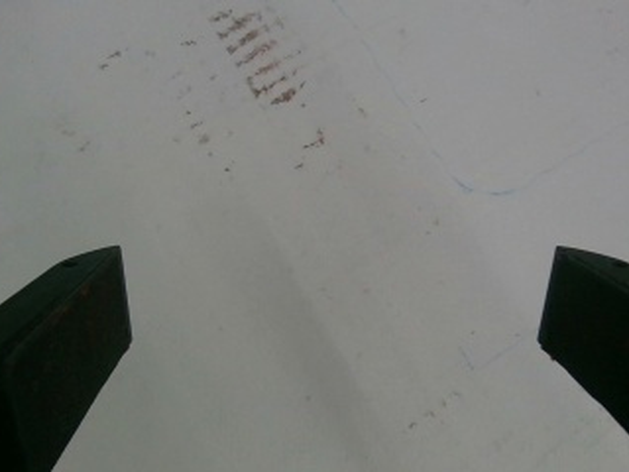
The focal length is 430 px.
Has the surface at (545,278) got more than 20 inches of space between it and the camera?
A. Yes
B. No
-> B. No
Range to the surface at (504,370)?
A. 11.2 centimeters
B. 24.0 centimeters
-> B. 24.0 centimeters
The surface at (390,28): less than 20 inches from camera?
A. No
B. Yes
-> B. Yes
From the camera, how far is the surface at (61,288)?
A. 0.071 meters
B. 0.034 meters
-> A. 0.071 meters
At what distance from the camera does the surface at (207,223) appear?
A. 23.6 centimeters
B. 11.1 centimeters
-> A. 23.6 centimeters
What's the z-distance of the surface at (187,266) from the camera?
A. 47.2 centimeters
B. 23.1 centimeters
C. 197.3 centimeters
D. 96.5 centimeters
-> B. 23.1 centimeters
